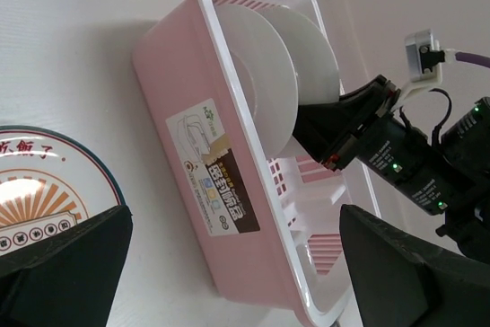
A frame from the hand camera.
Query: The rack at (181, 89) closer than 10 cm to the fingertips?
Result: no
